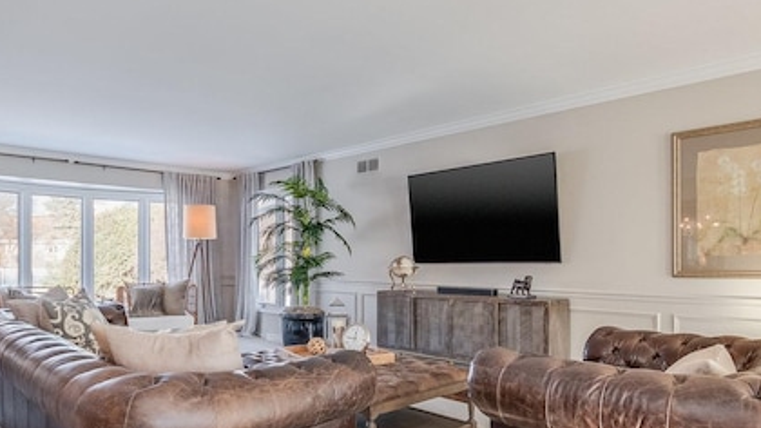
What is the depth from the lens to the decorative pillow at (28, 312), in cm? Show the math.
Opposite edges: (6, 303), (49, 318)
True size across the line of sight: about 29.9 cm
Size in pixels = sqrt((49 - 6)^2 + (318 - 303)^2) = 46 px
Focal length: about 550 px
Distance = focal length * true size / size in pixels = 550 * 29.9 / 46 = 357.5 cm
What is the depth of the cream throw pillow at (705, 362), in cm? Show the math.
Opposite edges: (666, 369), (737, 369)
True size across the line of sight: about 24.3 cm
Size in pixels = 737 - 666 = 71 px
Distance = focal length * true size / size in pixels = 550 * 24.3 / 71 = 188.2 cm
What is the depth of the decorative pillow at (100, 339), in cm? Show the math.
Opposite edges: (89, 307), (111, 361)
True size across the line of sight: about 22.9 cm
Size in pixels = sqrt((111 - 89)^2 + (361 - 307)^2) = 58 px
Distance = focal length * true size / size in pixels = 550 * 22.9 / 58 = 217.2 cm
